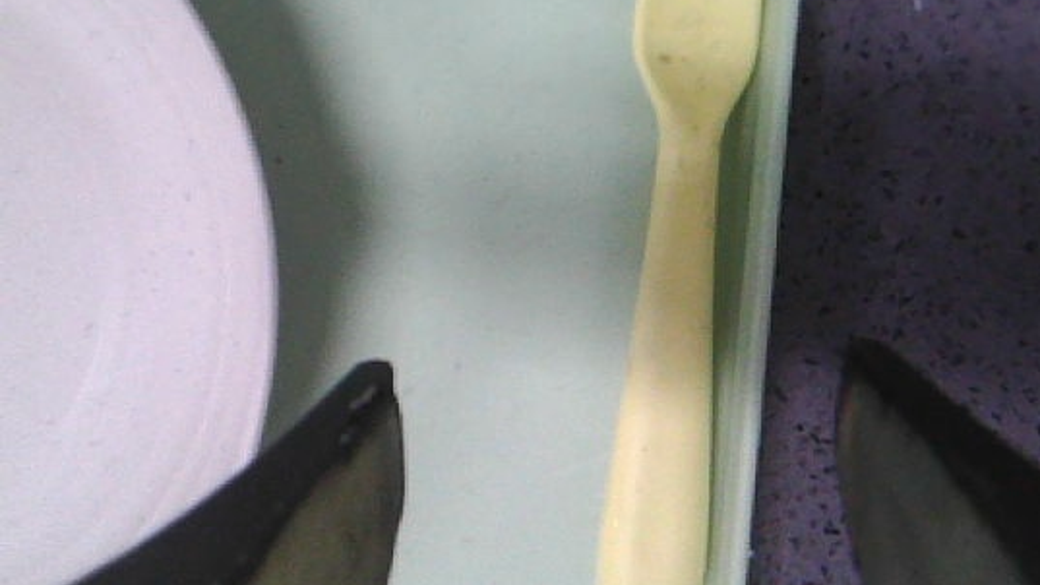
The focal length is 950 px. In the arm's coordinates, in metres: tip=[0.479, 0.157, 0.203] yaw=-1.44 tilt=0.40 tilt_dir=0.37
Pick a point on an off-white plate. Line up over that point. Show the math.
Off-white plate: at (136, 235)
Going straight down, the gripper lands at: (672, 332)
Offset right in the picture ≈ -0.109 m
Offset up in the picture ≈ 0.022 m
Picture right, in the arm's axes = (cos(yaw), sin(yaw)) = (cos(-1.44), sin(-1.44)) = (0.130, -0.991)
Picture up, in the arm's axes = (-sin(yaw), cos(yaw)) = (0.991, 0.130)
Move = offset right × picture right + offset up × picture up = -0.109 × (0.130, -0.991) + 0.022 × (0.991, 0.130) = (0.008, 0.111) m
Goal = tip + move = (0.479, 0.157) + (0.008, 0.111) = (0.487, 0.268) m
Length of the move = √(0.008² + 0.111²) = 0.111 m
Lined up to begin with (within 0.02 m)? 0.111 ≥ 0.02, so no
